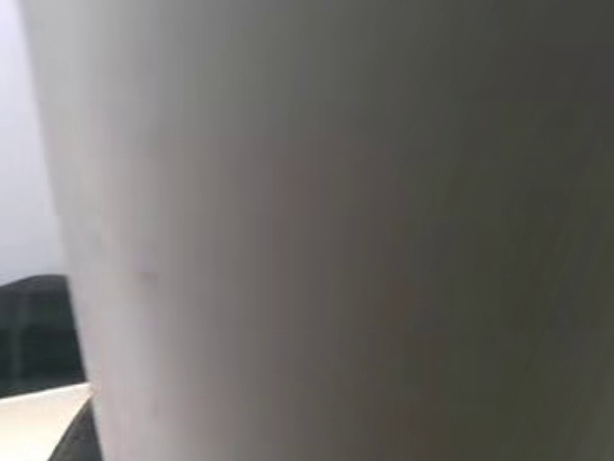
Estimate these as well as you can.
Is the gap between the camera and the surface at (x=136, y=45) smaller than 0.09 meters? Yes
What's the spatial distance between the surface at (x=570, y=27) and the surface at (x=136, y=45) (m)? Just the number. 0.026
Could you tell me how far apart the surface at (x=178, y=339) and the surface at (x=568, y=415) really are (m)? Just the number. 0.028
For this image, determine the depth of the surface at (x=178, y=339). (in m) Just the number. 0.052
